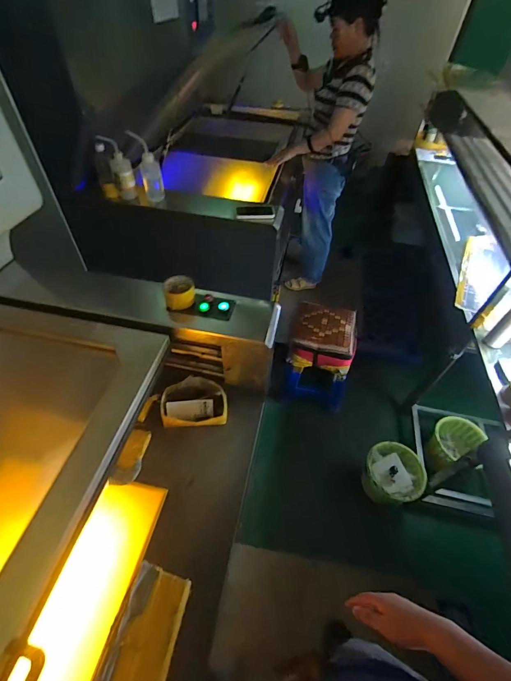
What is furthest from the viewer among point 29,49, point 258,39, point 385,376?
point 385,376

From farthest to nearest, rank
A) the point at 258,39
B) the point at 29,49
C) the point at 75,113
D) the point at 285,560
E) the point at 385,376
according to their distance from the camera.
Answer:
the point at 385,376
the point at 258,39
the point at 285,560
the point at 75,113
the point at 29,49

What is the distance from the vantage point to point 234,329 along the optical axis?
130.2cm

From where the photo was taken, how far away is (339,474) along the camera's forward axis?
186.0 centimetres

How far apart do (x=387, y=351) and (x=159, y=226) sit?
67.65 inches

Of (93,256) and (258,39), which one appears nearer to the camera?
(93,256)

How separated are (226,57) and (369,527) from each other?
2.759 meters

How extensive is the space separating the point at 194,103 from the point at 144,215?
1.244m

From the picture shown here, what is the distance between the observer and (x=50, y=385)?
92.3cm

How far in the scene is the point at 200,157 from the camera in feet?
6.490

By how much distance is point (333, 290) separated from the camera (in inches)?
101.10

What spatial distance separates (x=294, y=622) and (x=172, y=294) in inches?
48.32

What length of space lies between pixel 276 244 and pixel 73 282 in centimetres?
104.8

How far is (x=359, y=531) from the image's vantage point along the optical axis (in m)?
1.700

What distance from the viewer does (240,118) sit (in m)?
2.203

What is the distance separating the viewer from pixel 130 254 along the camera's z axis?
1.598 metres

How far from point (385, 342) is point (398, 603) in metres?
1.955

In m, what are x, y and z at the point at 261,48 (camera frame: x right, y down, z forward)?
(0.034, -1.655, 1.810)

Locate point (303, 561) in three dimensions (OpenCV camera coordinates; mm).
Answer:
(189, 866, 1255)

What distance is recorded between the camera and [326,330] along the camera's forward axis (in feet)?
5.181

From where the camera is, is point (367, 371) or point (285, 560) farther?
point (367, 371)

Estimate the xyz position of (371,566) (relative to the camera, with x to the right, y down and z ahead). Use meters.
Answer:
(0.589, 1.147, 1.621)

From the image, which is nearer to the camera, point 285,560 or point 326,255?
point 285,560
